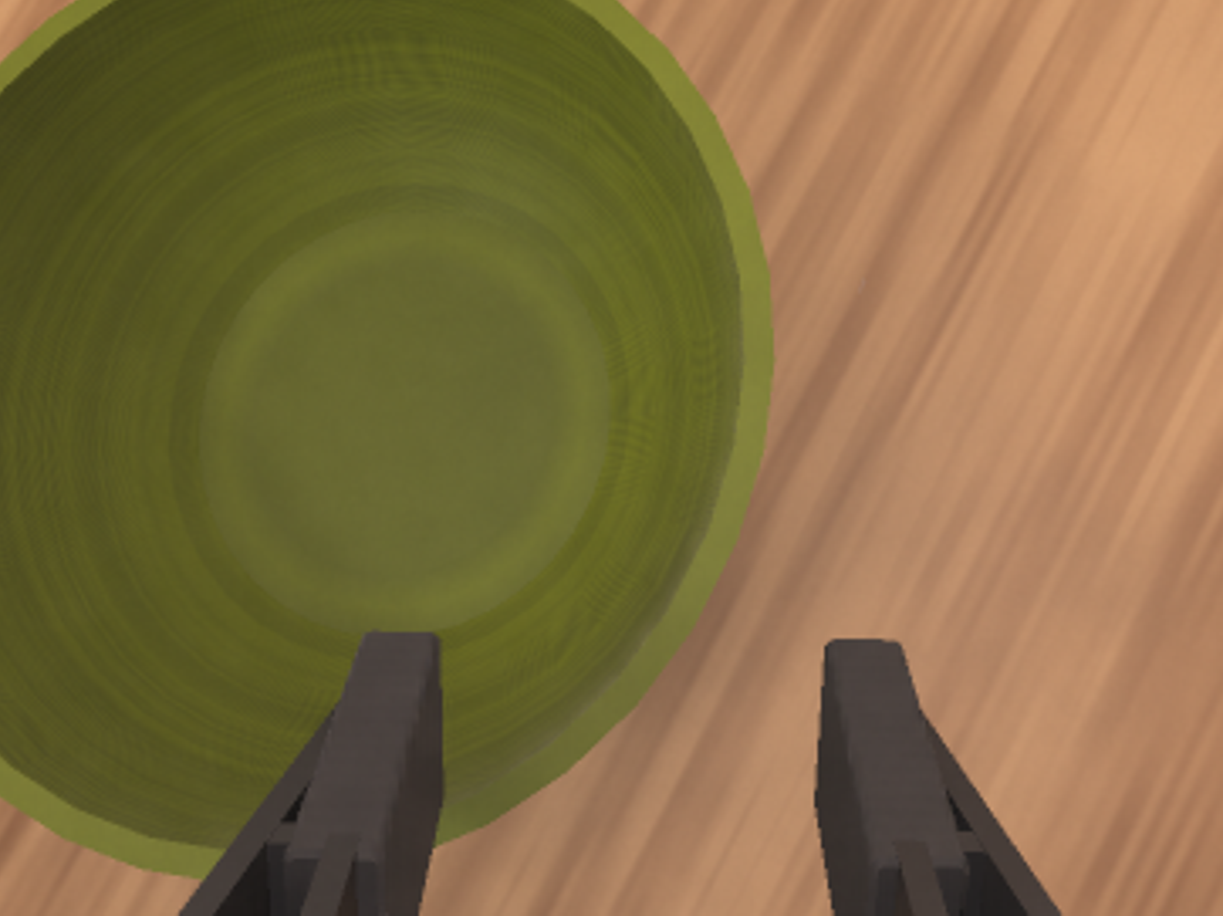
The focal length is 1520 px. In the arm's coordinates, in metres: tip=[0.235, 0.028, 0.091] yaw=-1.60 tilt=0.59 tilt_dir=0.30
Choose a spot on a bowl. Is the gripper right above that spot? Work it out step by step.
Bowl: at (302, 376)
Going straight down, the gripper lands at: (700, 715)
Gap right in the image ≈ -0.052 m
Gap up in the image ≈ 0.041 m
Image right, in the arm's axes = (cos(yaw), sin(yaw)) = (cos(-1.60), sin(-1.60)) = (-0.029, -1.000)
Image up, in the arm's axes = (-sin(yaw), cos(yaw)) = (1.000, -0.029)
Move = gap right × image right + gap up × image up = -0.052 × (-0.029, -1.000) + 0.041 × (1.000, -0.029) = (0.043, 0.051) m
Target = tip + move = (0.235, 0.028) + (0.043, 0.051) = (0.278, 0.079) m
Distance to move = √(0.043² + 0.051²) = 0.067 m
Lined up (within 0.02 m)? 0.067 ≥ 0.02, so no
